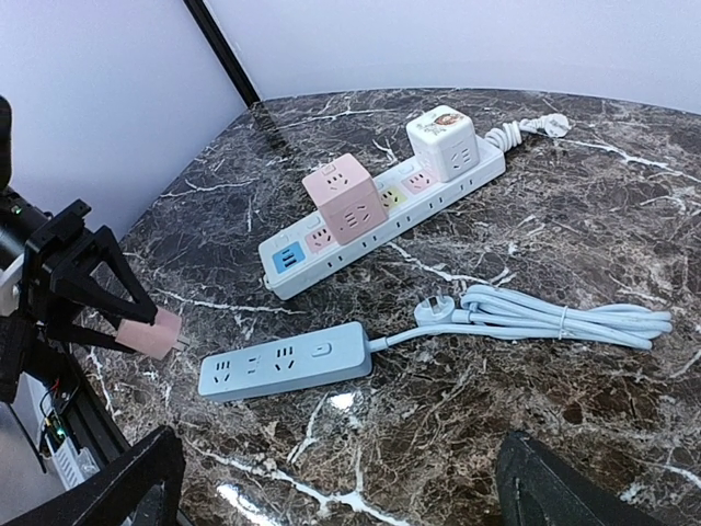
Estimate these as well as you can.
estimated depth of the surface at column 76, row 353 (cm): 51.4
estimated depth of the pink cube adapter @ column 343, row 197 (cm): 34.9
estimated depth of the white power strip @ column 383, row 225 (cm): 38.7
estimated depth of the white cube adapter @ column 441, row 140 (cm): 34.6
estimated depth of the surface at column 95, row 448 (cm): 36.9
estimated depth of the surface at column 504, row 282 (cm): 32.1
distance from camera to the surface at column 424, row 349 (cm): 31.3
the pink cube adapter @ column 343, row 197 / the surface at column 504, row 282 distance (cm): 16.9
